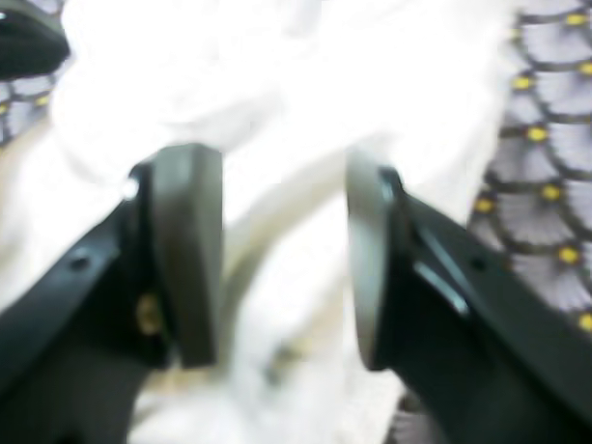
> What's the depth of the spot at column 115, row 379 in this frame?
Approximately 8.4cm.
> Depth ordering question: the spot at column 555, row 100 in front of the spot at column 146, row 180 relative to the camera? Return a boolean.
False
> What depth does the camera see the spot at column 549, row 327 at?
Approximately 6.8cm.
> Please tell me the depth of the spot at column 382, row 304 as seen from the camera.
Approximately 9.0cm.
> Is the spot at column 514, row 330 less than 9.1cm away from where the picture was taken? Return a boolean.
True
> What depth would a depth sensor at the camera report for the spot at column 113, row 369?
Approximately 8.4cm.
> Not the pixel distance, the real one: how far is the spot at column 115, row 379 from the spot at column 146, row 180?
Approximately 3.4cm.
